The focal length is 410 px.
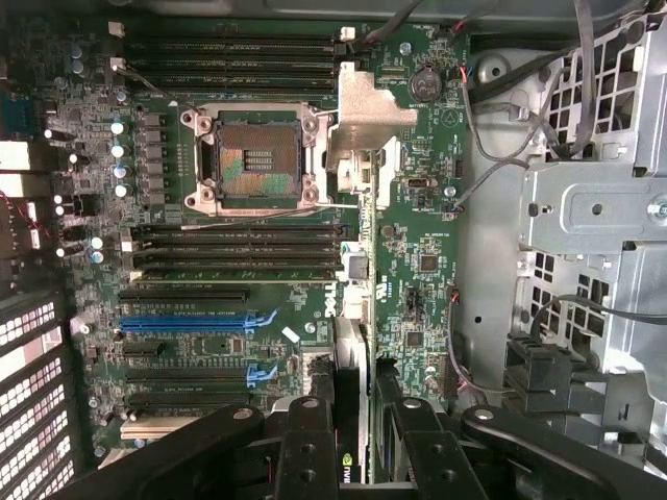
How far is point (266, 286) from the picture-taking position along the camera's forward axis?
299 mm

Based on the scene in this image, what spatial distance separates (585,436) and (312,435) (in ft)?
0.753

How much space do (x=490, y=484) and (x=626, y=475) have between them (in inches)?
1.14

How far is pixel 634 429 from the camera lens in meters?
0.238

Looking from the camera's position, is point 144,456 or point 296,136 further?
point 296,136

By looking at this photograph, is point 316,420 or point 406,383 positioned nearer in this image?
point 316,420

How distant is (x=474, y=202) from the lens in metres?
0.308

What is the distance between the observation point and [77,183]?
280 mm

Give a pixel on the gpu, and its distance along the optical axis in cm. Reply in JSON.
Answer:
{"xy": [350, 417], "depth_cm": 13.2}

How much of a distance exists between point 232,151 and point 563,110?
0.737ft

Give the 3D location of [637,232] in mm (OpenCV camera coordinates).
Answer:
(163, -12, 217)

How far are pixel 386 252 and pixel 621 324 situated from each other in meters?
0.148

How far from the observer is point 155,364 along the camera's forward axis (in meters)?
0.306

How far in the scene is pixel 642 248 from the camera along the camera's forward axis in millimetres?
221

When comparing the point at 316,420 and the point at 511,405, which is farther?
the point at 511,405

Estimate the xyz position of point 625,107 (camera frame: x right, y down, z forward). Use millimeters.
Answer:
(158, -80, 219)

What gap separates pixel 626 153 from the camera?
0.217 metres

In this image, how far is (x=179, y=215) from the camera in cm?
28.6
